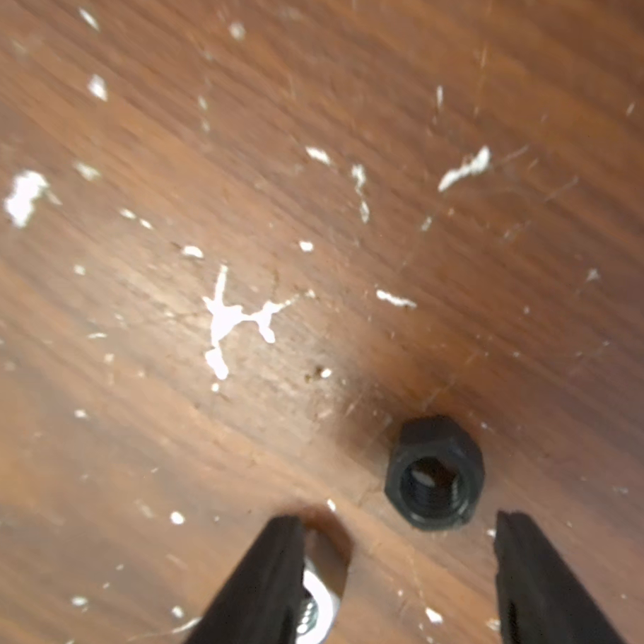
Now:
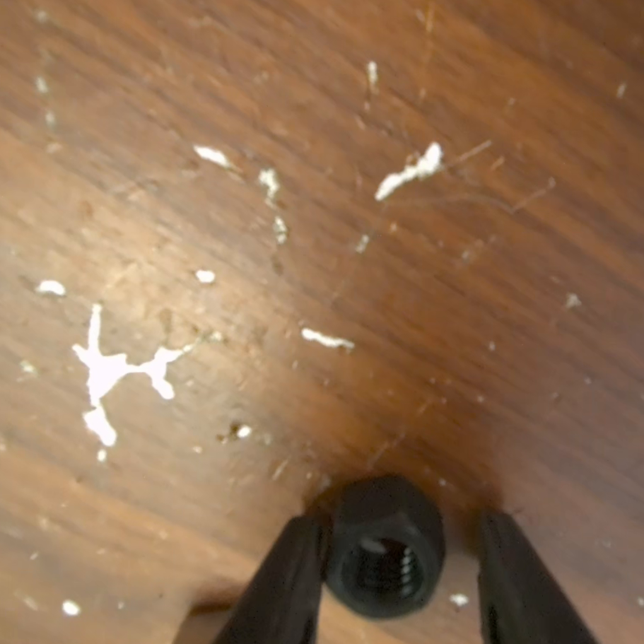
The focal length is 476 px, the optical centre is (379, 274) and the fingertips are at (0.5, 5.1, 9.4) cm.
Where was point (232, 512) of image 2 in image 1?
[311, 441]
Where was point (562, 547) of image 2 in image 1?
[584, 490]
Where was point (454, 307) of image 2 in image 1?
[497, 277]
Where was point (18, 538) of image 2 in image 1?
[145, 454]
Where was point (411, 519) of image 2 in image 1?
[459, 444]
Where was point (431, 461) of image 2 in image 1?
[475, 406]
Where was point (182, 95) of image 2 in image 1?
[300, 111]
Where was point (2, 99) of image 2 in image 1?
[174, 113]
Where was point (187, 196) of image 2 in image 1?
[298, 184]
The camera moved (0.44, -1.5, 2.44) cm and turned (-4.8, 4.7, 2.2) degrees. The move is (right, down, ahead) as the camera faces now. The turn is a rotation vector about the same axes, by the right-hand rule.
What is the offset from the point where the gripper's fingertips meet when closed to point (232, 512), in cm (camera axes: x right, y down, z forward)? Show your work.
In image 1: (311, 441)
Lens distortion: small
Without the rotation = (311, 441) rotated by (4.8, -4.7, -2.2) degrees = (279, 403)
Parallax in y = 403 - 512 = -109 px
Pixels from centre = 403 - 274 = 129 px
Depth = (focal length * move down - pixels from centre * move ahead) / parallax = (476 * (-1.5) - 129 * 2.44) / (-109) = (-714 - 314.76) / (-109) = -1028.76 / (-109) = 9.4 cm
Right of the camera ≈ -3.0 cm
Down from the camera ≈ 4.4 cm
From the fingertips = (right, down, depth) - fingertips = (-3.0, 4.4, 9.4) - (0.5, 5.1, 9.4) = (-3.5, -0.7, 0.0) cm
If I closed now, would that point be between the fingertips? maybe
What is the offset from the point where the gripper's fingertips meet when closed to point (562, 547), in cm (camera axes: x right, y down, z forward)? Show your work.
In image 1: (584, 490)
Lens distortion: small
Without the rotation = (584, 490) rotated by (4.8, -4.7, -2.2) degrees = (540, 431)
Parallax in y = 431 - 547 = -116 px
Pixels from centre = 431 - 274 = 157 px
Depth = (focal length * move down - pixels from centre * move ahead) / parallax = (476 * (-1.5) - 157 * 2.44) / (-116) = (-714 - 383.08) / (-116) = -1097.08 / (-116) = 9.5 cm
Right of the camera ≈ 3.6 cm
Down from the camera ≈ 5.1 cm
From the fingertips = (right, down, depth) - fingertips = (3.6, 5.1, 9.5) - (0.5, 5.1, 9.4) = (3.1, 0.0, 0.1) cm
If I closed now, would that point be between the fingertips? maybe
